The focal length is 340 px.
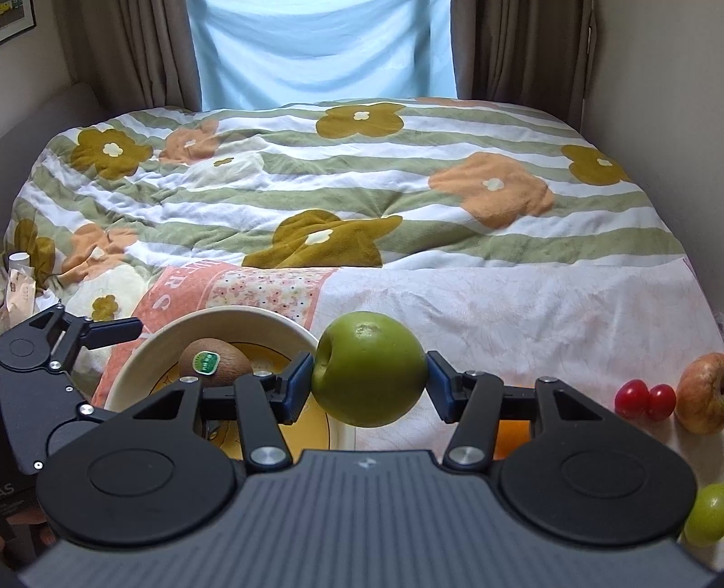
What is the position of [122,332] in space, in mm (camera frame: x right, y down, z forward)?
(-177, 38, 196)

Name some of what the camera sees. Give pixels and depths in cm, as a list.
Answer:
- white patterned sheet (520,311): 27.0 cm
- quilt (362,190): 71.3 cm
- pale blue cloth (321,49): 114.5 cm
- green apple (369,369): 11.3 cm
- pink lettered towel (235,289): 30.2 cm

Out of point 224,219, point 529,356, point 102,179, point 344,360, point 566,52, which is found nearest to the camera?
point 344,360

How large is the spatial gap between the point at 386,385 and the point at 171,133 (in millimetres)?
1287

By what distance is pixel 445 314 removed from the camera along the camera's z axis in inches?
10.79

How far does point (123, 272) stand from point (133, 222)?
218 millimetres

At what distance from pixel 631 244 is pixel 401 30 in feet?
3.811

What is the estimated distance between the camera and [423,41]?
112.3 cm

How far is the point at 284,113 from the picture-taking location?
0.988 metres

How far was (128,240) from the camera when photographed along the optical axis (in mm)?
682

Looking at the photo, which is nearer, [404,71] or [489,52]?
[489,52]

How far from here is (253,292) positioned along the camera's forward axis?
0.983ft

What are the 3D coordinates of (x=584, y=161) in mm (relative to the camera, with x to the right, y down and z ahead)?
(617, -332, 765)

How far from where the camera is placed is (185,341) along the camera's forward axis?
24.7 centimetres

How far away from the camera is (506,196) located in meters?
0.667

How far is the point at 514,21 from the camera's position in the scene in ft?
2.885

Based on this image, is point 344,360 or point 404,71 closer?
point 344,360

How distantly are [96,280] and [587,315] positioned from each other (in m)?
0.848
